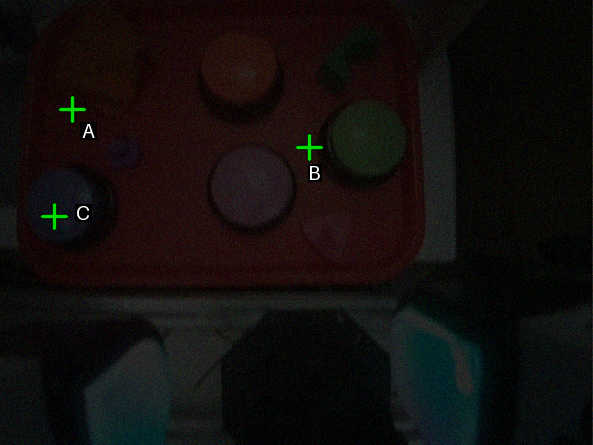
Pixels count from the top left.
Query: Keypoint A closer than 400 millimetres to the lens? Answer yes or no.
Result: yes
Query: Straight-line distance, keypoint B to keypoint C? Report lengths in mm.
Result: 244
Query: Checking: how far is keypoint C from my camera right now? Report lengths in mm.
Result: 259
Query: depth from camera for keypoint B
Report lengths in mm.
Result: 305
